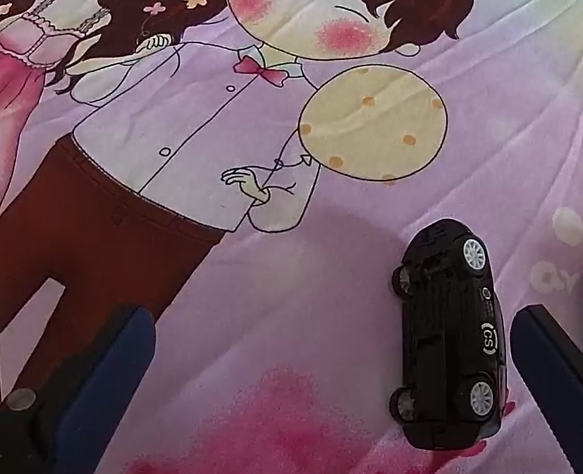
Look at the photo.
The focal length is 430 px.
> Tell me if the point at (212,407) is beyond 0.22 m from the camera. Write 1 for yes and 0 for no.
0
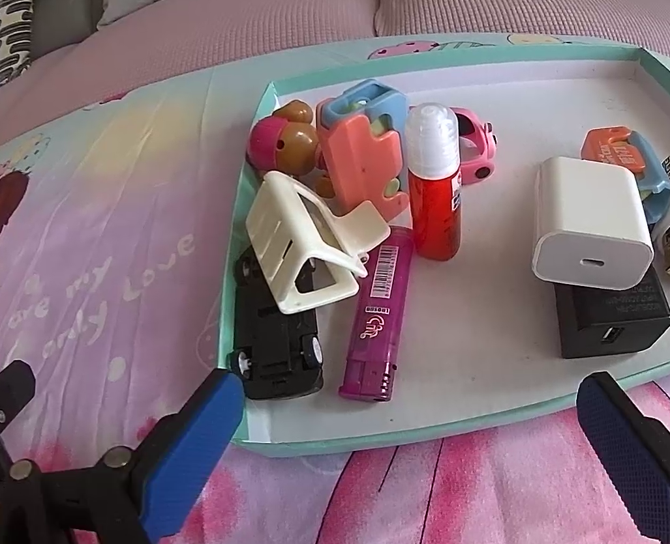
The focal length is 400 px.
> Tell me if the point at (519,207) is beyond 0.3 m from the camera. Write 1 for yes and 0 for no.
0
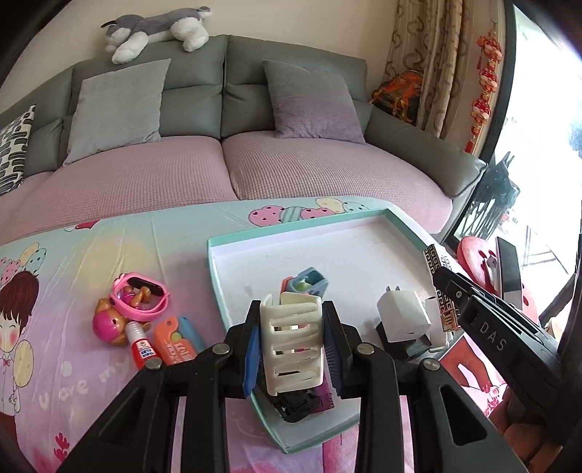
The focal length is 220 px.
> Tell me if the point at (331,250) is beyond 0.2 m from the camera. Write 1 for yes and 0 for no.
1
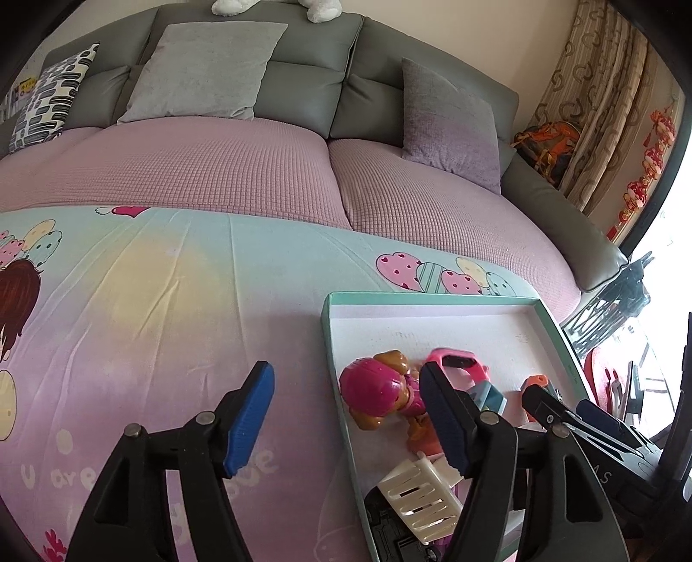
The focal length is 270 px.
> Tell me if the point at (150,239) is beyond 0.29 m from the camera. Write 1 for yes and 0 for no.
0
